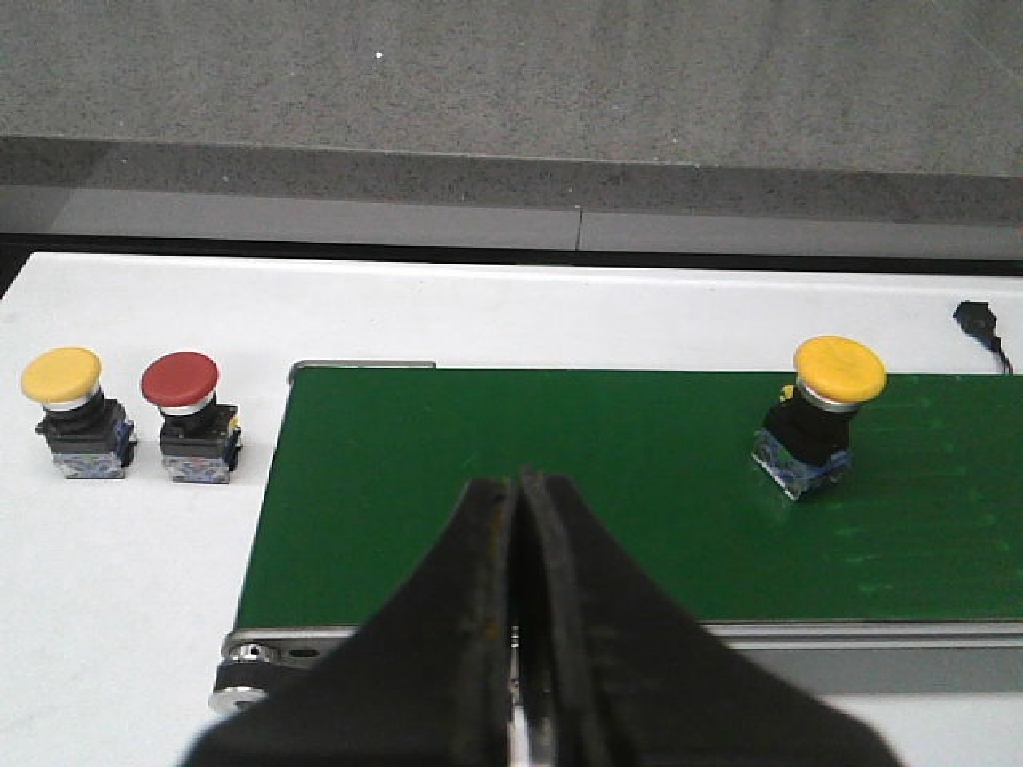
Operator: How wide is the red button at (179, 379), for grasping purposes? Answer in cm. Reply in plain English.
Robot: For the red button at (179, 379), the width is 3.7 centimetres.
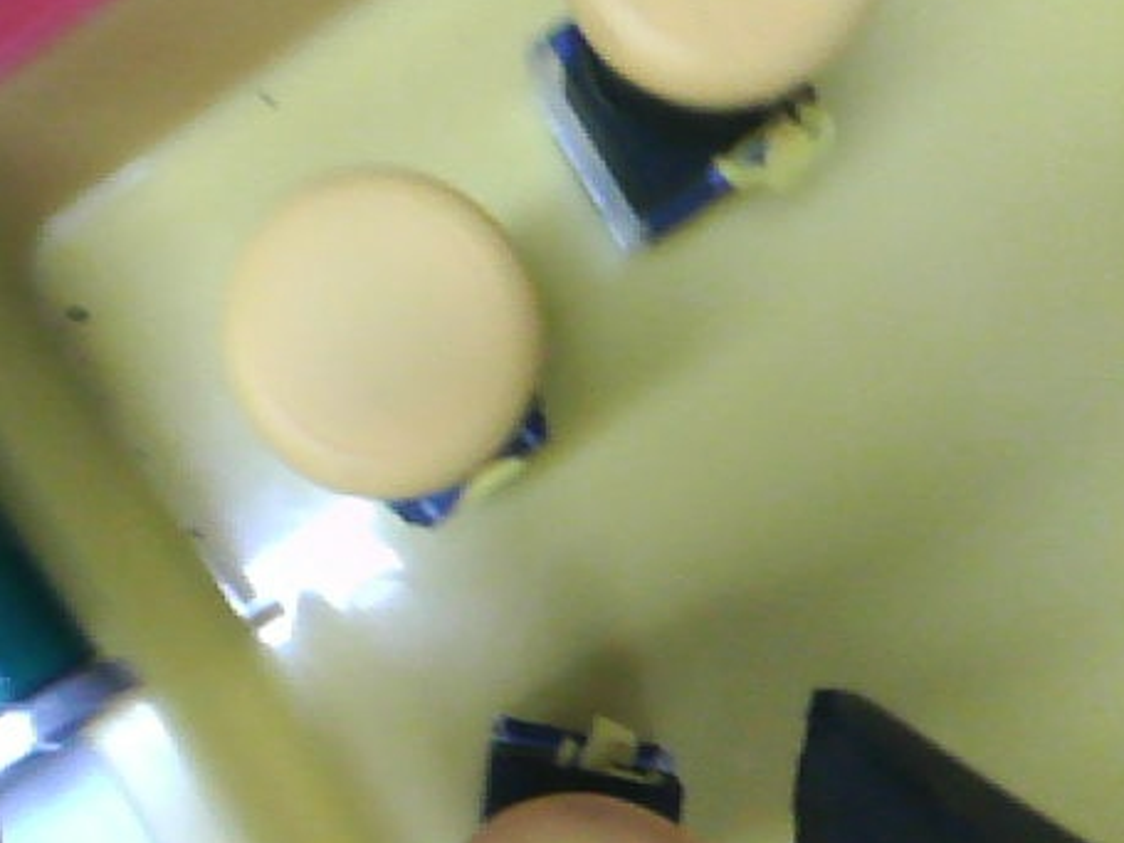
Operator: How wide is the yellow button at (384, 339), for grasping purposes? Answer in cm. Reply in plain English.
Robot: For the yellow button at (384, 339), the width is 3.8 centimetres.
